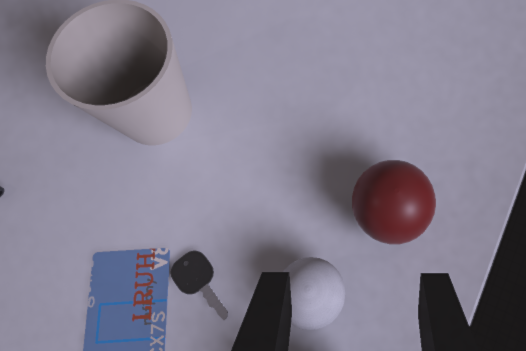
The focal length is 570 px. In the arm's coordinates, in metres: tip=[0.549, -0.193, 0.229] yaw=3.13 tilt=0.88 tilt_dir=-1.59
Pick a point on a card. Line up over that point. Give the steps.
Card: pixel (126, 317)
Where the gripper would land if lowered vertically: (349, 334)
Error right in the image ~ -0.151 m
Error up in the image ~ 0.010 m
Image right, in the arm's axes = (cos(yaw), sin(yaw)) = (cos(3.13), sin(3.13)) = (-1.000, 0.012)
Image up, in the arm's axes = (-sin(yaw), cos(yaw)) = (-0.012, -1.000)
Move = error right * image right + error up * image up = -0.151 * (-1.000, 0.012) + 0.010 * (-0.012, -1.000) = (0.151, -0.012) m
Goal = tip + move = (0.549, -0.193) + (0.151, -0.012) = (0.700, -0.205) m
Length of the move = sqrt(0.151**2 + (-0.012)**2) = 0.151 m
Already lined up (within 0.02 m)? 0.151 >= 0.02, so no
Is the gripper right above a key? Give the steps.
Key: pixel (197, 279)
Where the gripper would land if lowered vertically: (349, 334)
Error right in the image ~ -0.105 m
Error up in the image ~ 0.035 m
Image right, in the arm's axes = (cos(yaw), sin(yaw)) = (cos(3.13), sin(3.13)) = (-1.000, 0.012)
Image up, in the arm's axes = (-sin(yaw), cos(yaw)) = (-0.012, -1.000)
Move = error right * image right + error up * image up = -0.105 * (-1.000, 0.012) + 0.035 * (-0.012, -1.000) = (0.105, -0.036) m
Goal = tip + move = (0.549, -0.193) + (0.105, -0.036) = (0.654, -0.229) m
Length of the move = sqrt(0.105**2 + (-0.036)**2) = 0.111 m
Lined up (within 0.02 m)? 0.111 >= 0.02, so no
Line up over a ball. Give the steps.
Ball: pixel (315, 293)
Where the gripper would land if lowered vertically: (349, 334)
Error right in the image ~ -0.021 m
Error up in the image ~ 0.023 m
Image right, in the arm's axes = (cos(yaw), sin(yaw)) = (cos(3.13), sin(3.13)) = (-1.000, 0.012)
Image up, in the arm's axes = (-sin(yaw), cos(yaw)) = (-0.012, -1.000)
Move = error right * image right + error up * image up = -0.021 * (-1.000, 0.012) + 0.023 * (-0.012, -1.000) = (0.021, -0.023) m
Goal = tip + move = (0.549, -0.193) + (0.021, -0.023) = (0.570, -0.216) m
Length of the move = sqrt(0.021**2 + (-0.023)**2) = 0.031 m
Already lined up (within 0.02 m)? 0.031 >= 0.02, so no
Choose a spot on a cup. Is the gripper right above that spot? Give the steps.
Cup: pixel (120, 68)
Where the gripper would land if lowered vertically: (349, 334)
Error right in the image ~ -0.170 m
Error up in the image ~ 0.182 m
Image right, in the arm's axes = (cos(yaw), sin(yaw)) = (cos(3.13), sin(3.13)) = (-1.000, 0.012)
Image up, in the arm's axes = (-sin(yaw), cos(yaw)) = (-0.012, -1.000)
Move = error right * image right + error up * image up = -0.170 * (-1.000, 0.012) + 0.182 * (-0.012, -1.000) = (0.168, -0.184) m
Goal = tip + move = (0.549, -0.193) + (0.168, -0.184) = (0.717, -0.377) m
Length of the move = sqrt(0.168**2 + (-0.184)**2) = 0.249 m
Lined up (within 0.02 m)? 0.249 >= 0.02, so no
